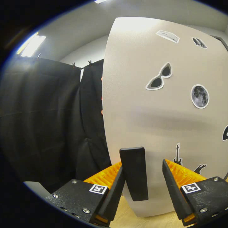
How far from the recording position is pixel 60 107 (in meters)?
0.908

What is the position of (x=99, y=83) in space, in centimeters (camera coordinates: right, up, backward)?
(-15.7, 33.8, -96.8)

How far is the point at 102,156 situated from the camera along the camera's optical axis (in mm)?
951

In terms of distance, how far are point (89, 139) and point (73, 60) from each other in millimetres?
1398

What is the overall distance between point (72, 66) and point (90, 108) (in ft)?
2.060

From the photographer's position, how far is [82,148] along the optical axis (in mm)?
979

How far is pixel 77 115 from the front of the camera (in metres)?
1.034

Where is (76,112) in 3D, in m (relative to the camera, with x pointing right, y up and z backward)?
(-0.393, 0.020, -1.039)

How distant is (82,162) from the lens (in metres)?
0.931

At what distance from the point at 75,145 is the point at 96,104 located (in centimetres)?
51.0

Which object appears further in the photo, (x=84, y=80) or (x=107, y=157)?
(x=84, y=80)

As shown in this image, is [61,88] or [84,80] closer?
[61,88]

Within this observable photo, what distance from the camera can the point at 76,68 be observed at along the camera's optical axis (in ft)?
3.549

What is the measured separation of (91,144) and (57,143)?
13.66 inches

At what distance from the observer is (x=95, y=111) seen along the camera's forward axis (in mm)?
982

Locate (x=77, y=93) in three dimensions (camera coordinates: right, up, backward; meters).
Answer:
(-0.411, 0.252, -1.082)

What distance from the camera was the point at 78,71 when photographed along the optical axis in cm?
110.4

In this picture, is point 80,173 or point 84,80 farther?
point 84,80

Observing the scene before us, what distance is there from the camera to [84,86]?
1.076 metres

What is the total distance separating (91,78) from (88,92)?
0.573 feet

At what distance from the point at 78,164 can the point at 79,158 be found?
0.072m
